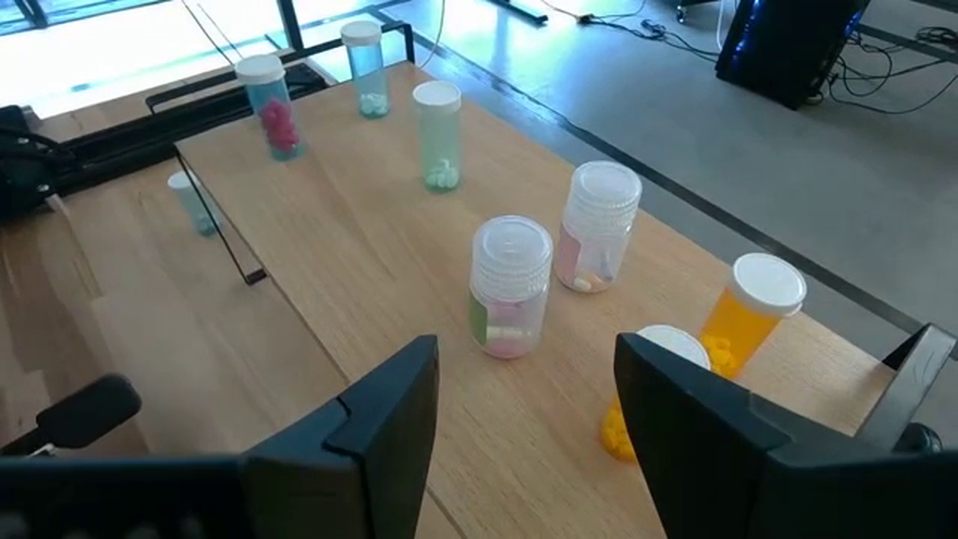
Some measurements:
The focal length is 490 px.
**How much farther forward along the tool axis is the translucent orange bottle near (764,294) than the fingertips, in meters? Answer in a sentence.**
The axial distance from the jaws to the translucent orange bottle near (764,294) is 0.067m.

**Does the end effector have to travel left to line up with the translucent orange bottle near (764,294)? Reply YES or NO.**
NO

